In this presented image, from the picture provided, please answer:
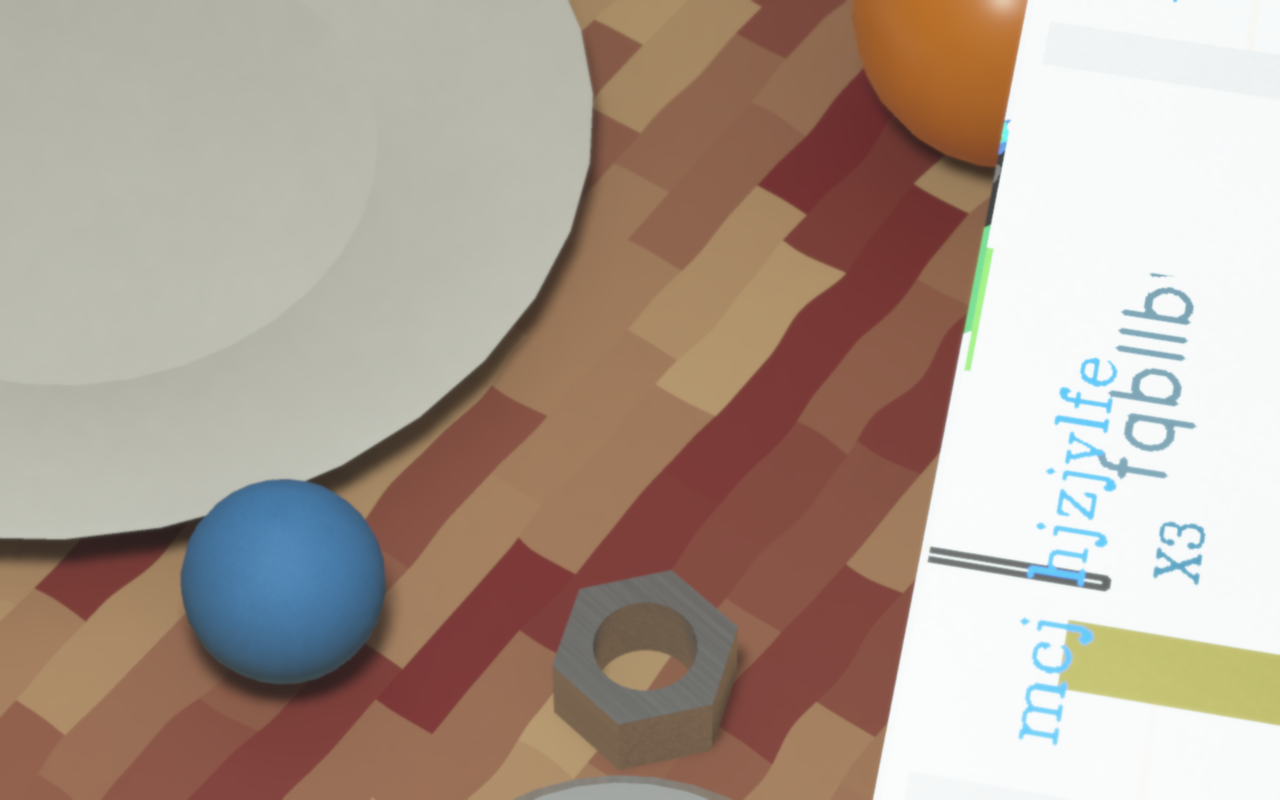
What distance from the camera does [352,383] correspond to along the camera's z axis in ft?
2.545

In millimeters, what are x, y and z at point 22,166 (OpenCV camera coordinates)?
(-134, -51, 822)

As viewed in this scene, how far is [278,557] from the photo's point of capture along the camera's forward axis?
719 millimetres

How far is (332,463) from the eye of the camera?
2.493ft

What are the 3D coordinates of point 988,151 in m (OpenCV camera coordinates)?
(0.074, -0.052, 0.800)

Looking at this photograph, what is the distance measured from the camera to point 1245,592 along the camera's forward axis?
402 mm

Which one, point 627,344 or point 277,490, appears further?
point 627,344

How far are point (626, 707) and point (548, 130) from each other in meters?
0.149

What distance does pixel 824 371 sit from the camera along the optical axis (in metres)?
0.793

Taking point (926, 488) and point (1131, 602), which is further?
point (926, 488)

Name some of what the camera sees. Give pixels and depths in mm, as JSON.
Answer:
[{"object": "ball", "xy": [283, 581], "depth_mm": 718}]

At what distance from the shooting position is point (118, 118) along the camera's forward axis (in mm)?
831

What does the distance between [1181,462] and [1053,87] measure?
0.182 ft

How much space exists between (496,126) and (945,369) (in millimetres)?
111

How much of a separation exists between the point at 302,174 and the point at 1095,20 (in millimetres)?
391

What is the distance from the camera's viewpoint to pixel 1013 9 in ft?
2.552

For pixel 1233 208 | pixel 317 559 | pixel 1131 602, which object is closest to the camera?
pixel 1131 602

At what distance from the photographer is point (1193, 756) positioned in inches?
15.35
